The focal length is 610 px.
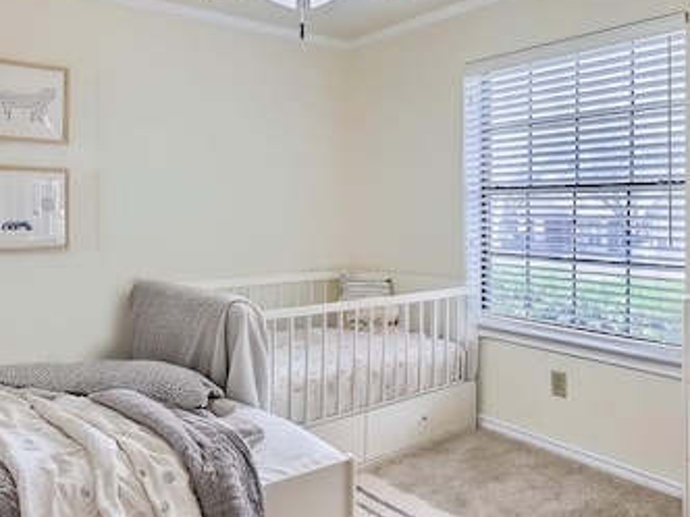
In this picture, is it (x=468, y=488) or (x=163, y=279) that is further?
(x=163, y=279)

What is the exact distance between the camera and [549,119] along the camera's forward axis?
3.09 m

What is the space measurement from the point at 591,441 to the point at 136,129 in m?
2.85

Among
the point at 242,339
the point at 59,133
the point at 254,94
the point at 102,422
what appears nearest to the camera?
the point at 102,422

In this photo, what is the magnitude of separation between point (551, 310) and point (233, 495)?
2.01m

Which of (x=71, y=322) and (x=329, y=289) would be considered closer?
(x=71, y=322)

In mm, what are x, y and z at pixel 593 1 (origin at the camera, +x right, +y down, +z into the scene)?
(1178, -1231, 2817)

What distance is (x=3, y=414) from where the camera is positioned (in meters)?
2.09

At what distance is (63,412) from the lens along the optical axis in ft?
6.72

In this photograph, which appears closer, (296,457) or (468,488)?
(296,457)

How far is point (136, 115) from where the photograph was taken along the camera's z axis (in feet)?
10.7

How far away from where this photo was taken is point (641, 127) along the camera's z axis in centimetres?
275

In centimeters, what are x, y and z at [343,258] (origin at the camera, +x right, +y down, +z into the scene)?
(-1, -1, 427)

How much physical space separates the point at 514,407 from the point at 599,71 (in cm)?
180

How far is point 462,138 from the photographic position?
11.5 ft

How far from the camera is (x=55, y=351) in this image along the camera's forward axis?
308cm

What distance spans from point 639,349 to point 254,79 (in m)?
2.61

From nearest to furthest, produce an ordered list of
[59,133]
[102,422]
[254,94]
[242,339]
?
[102,422]
[242,339]
[59,133]
[254,94]

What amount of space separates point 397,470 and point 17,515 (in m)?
1.83

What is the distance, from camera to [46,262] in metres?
3.04

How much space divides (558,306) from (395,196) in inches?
49.4

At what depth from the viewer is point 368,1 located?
10.9 ft

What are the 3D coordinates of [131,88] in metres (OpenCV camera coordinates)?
(-1.18, -0.94, 3.25)
